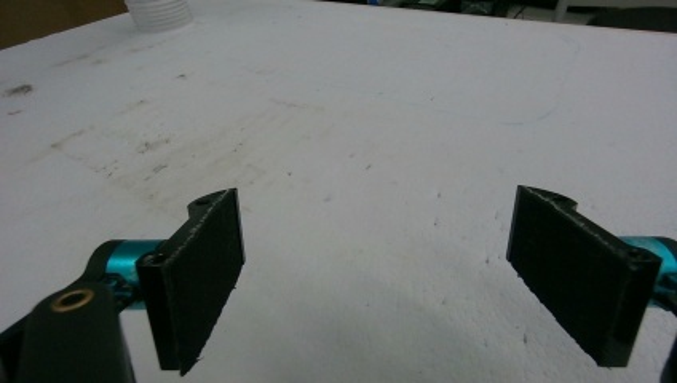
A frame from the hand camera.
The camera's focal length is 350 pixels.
**Let me check the distance from point (419, 144) to point (208, 241). Answer in mm. Number only.**
155

**Give the depth of point (208, 241) relative to the camera. Answer in mm. Number only.**
80

**Which has the lower depth value, point (521, 361) or point (187, 138)?**
point (521, 361)

**What distance separates point (607, 34) from the camera in mm? Number only.**
307

**Determine whether point (572, 318) is positioned farther from the camera than point (419, 144).**
No.

**What distance is there between point (572, 318) and point (607, 34) in mm? Number only.**
341

